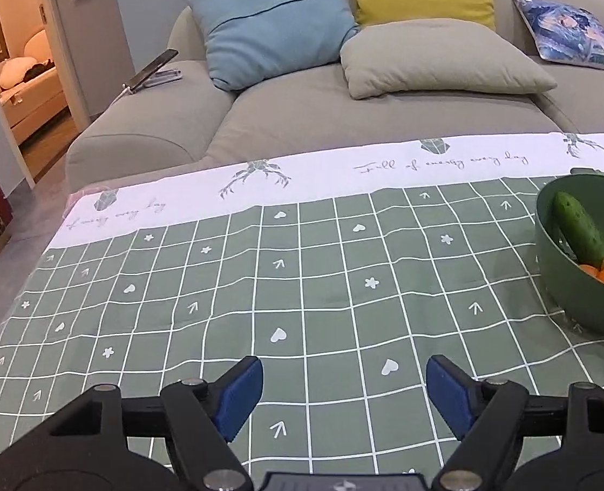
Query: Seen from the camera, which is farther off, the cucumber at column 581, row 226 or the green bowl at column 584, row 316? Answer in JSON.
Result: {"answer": "cucumber"}
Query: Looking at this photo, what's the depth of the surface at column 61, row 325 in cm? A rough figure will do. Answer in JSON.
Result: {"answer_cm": 42}
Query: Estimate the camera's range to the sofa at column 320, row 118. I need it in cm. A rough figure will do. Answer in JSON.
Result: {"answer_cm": 76}
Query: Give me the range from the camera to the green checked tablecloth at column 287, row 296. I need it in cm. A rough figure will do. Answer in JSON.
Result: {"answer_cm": 40}
